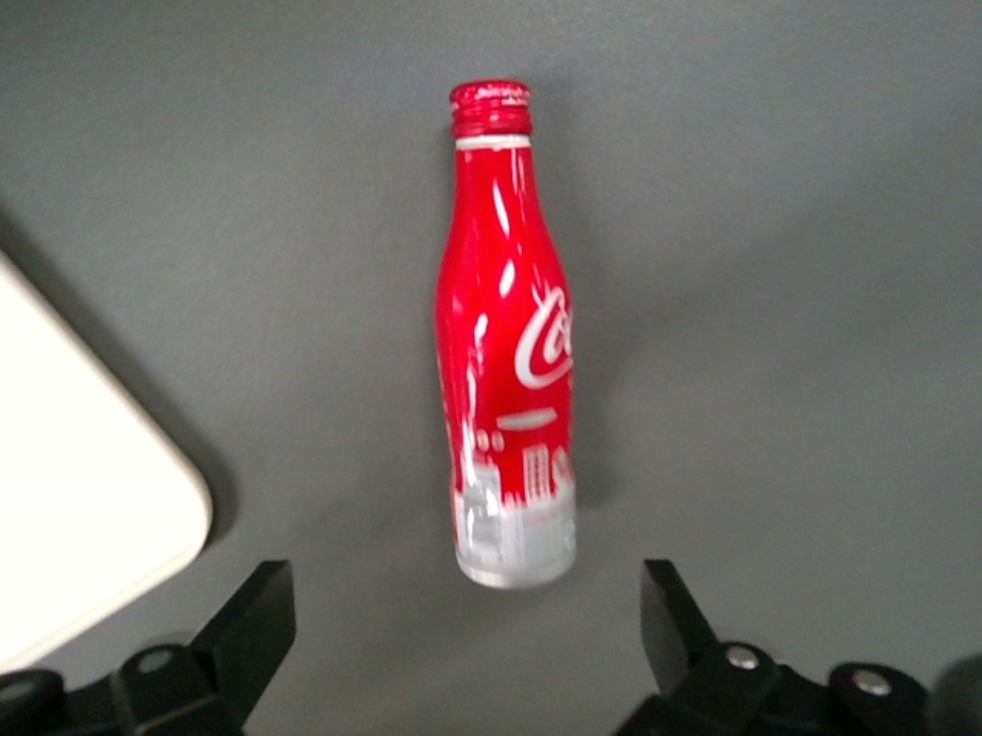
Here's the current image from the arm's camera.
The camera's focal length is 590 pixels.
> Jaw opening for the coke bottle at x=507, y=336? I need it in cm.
About 4.7 cm.
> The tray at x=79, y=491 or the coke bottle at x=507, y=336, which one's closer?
I'd say the coke bottle.
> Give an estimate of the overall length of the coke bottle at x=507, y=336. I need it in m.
I make the coke bottle at x=507, y=336 about 0.176 m.
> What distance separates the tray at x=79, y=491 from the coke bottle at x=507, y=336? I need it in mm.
approx 210 mm
